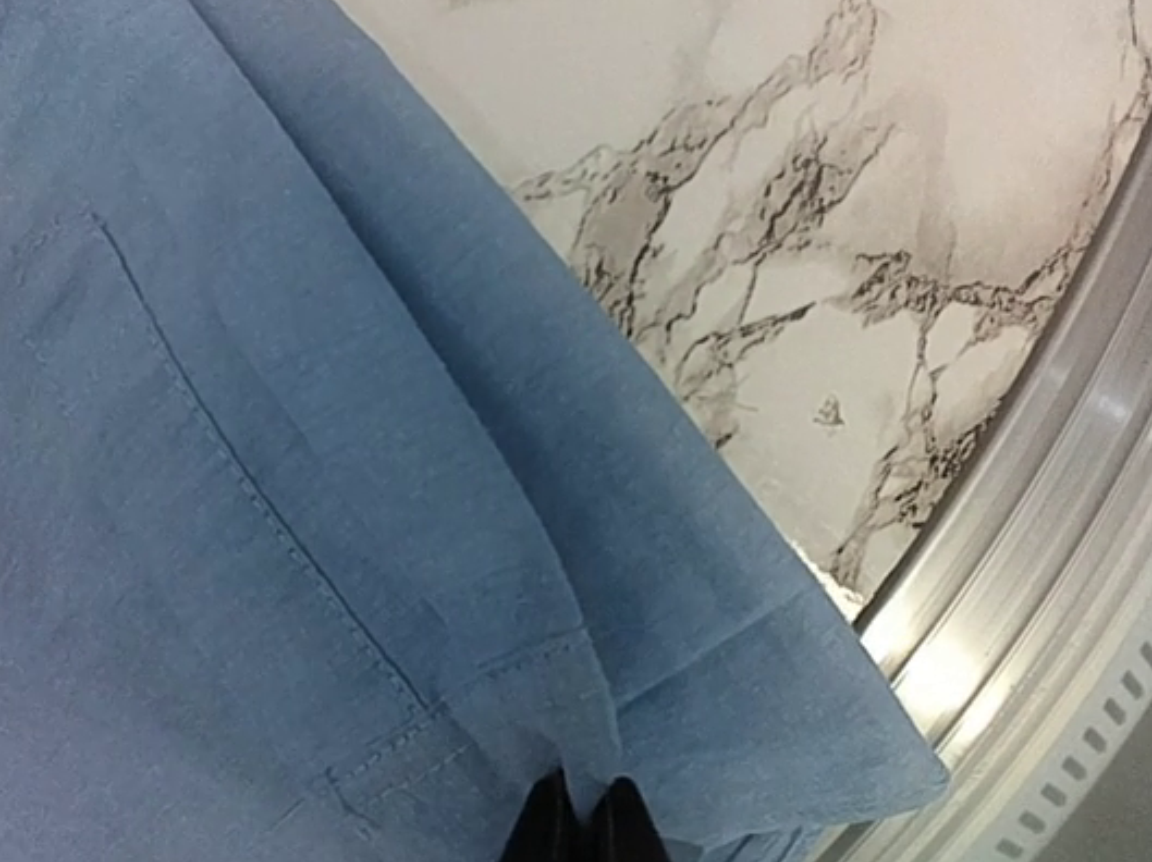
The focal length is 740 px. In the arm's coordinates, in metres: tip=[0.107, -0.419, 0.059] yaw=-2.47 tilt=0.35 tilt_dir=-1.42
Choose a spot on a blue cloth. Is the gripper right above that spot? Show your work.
Blue cloth: pixel (297, 527)
Where the gripper would land: (586, 810)
Offset right in the image ≈ -0.042 m
Offset up in the image ≈ 0.034 m
Image right, in the arm's axes = (cos(yaw), sin(yaw)) = (cos(-2.47), sin(-2.47)) = (-0.783, -0.622)
Image up, in the arm's axes = (-sin(yaw), cos(yaw)) = (0.622, -0.783)
Move = offset right · image right + offset up · image up = -0.042 · (-0.783, -0.622) + 0.034 · (0.622, -0.783) = (0.054, 0.000) m
Goal = tip + move = (0.107, -0.419) + (0.054, 0.000) = (0.161, -0.419) m
Distance to move = √(0.054² + 0.000²) = 0.054 m
Lined up (within 0.02 m)? 0.054 ≥ 0.02, so no
